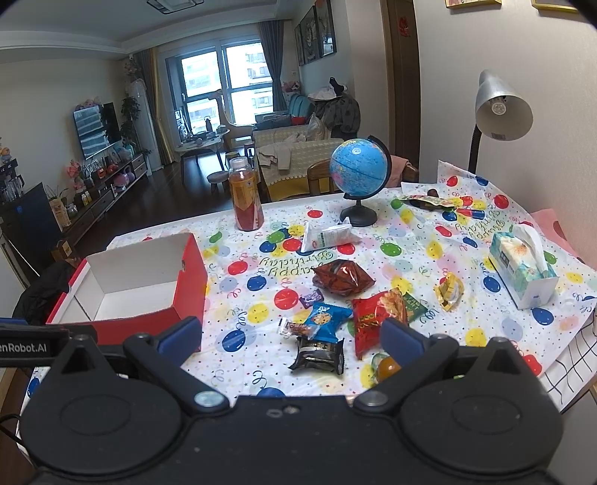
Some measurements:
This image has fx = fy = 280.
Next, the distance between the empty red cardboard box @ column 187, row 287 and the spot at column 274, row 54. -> About 4941 mm, straight-line.
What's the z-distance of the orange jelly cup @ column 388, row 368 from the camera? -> It's 330 mm away.
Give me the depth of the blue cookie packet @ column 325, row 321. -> 401 mm.
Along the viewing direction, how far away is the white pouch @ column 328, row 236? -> It's roughly 598 mm from the lens.
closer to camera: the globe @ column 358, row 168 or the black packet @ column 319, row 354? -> Looks like the black packet.
